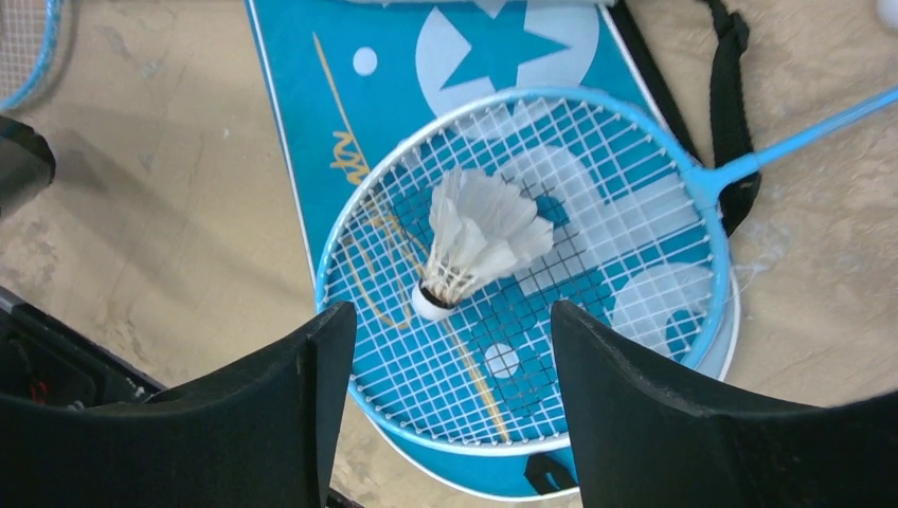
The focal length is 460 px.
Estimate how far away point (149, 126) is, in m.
0.354
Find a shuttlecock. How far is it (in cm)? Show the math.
Position in the image: (490, 233)
Edge pixels: (434, 189), (492, 280)
Size in the image = √((492 − 434)² + (280 − 189)²) = 108 px
True size ≈ 5.4 cm
Depth = focal length × true size / size in the image = 460 × 5.4 / 108 = 23.0 cm
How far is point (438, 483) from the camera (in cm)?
31.9
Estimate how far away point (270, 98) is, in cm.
29.9
